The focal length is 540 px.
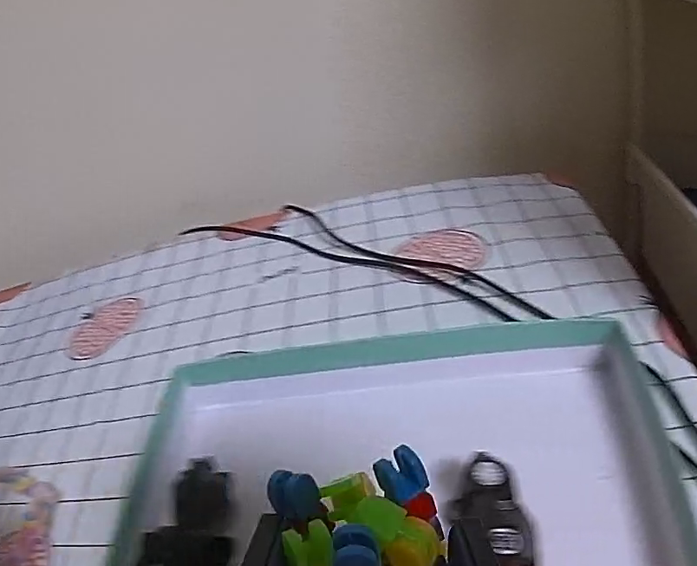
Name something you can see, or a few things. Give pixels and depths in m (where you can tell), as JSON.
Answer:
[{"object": "box", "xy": [399, 345], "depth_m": 0.255}, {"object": "black car-shaped toy", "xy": [494, 513]}, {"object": "black cable", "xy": [416, 272]}]

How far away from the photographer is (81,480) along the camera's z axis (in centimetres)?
26.4

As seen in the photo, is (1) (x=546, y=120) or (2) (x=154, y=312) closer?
(2) (x=154, y=312)

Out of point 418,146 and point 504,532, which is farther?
point 418,146

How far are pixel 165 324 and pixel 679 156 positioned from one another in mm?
483

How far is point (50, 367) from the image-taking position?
364 millimetres

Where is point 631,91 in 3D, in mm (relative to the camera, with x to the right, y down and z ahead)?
(257, -192, 428)

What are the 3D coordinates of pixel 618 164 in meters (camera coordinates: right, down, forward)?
(0.261, -0.128, 0.472)

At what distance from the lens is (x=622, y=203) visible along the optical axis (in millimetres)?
493

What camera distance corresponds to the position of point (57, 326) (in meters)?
0.412

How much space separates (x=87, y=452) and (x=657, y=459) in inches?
11.94

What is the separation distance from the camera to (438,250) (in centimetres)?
37.0

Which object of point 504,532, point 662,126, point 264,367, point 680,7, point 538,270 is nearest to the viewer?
point 504,532

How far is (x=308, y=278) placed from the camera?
14.78 inches

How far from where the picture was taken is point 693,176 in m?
0.447

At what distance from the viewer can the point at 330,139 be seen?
0.481 m

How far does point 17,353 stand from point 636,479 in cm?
45.9

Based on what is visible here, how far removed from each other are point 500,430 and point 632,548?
0.082 m
